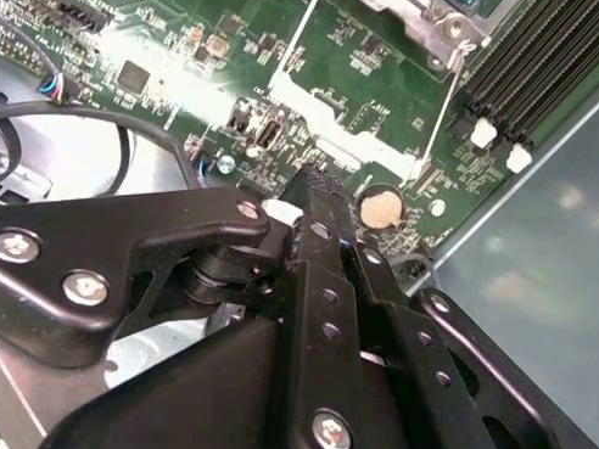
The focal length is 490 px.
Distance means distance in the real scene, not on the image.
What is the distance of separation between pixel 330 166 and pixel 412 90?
0.155 ft

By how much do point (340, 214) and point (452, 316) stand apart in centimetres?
4.4

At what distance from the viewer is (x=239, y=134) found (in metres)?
0.210

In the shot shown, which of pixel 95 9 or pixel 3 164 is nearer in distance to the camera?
pixel 95 9

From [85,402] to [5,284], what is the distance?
19 mm

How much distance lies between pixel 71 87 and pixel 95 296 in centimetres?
16.0

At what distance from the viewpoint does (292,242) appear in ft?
0.373

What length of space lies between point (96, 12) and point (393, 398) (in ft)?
0.577

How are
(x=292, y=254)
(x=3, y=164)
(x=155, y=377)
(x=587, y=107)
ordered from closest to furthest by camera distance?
(x=155, y=377), (x=292, y=254), (x=587, y=107), (x=3, y=164)

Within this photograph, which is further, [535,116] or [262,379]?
[535,116]

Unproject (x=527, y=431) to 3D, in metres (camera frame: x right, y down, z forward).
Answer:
(0.045, 0.041, 0.095)

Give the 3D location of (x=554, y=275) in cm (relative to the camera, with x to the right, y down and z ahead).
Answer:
(12.8, 2.6, 24.5)

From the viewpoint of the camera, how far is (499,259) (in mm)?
237

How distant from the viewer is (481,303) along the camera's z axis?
0.828 feet

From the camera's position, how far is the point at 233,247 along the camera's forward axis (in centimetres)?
10.8

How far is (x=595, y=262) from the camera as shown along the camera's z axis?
23.7 cm

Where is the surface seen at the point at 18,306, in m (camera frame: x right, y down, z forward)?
(-0.037, 0.011, 0.062)

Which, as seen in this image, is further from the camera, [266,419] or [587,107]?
[587,107]

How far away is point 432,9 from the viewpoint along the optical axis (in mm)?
180

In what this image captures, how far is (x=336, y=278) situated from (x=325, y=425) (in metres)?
0.040

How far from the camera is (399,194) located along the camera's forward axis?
225 millimetres

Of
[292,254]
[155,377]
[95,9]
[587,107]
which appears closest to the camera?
[155,377]

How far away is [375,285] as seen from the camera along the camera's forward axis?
0.115m
